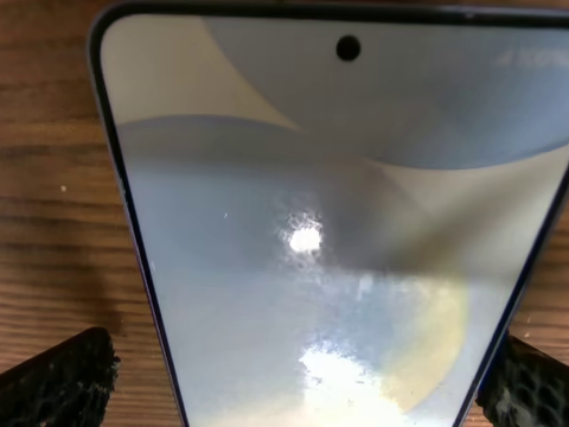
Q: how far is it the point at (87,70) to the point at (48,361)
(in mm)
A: 54
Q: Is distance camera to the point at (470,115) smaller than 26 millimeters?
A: no
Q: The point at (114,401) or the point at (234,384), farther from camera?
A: point at (114,401)
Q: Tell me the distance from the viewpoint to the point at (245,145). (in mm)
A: 66
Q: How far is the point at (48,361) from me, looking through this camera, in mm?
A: 75
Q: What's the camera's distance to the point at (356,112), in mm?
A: 61
